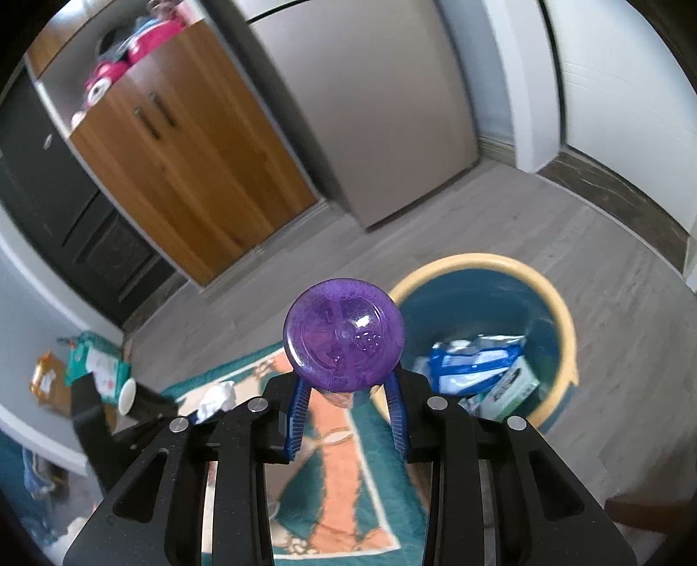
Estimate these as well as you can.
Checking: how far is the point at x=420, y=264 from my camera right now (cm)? 73.0cm.
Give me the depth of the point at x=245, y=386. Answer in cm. 41.1cm.
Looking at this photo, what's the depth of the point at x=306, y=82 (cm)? 51.5cm.
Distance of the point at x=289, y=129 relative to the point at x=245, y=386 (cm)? 82.5cm.
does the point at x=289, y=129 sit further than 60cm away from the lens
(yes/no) Yes.
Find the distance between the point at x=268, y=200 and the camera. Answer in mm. 910mm.
